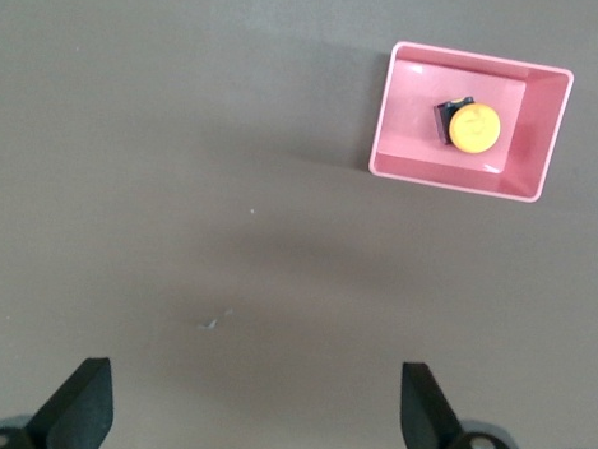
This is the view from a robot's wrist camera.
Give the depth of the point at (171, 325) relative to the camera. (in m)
I'd estimate 0.543 metres.
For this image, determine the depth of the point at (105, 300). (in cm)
Roughly 53.7 centimetres.
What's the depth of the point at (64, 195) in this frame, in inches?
It's 19.8 inches away.
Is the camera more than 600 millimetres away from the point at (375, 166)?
no
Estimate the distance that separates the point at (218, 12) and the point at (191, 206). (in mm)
About 190 millimetres apart.
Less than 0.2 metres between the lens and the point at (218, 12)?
no
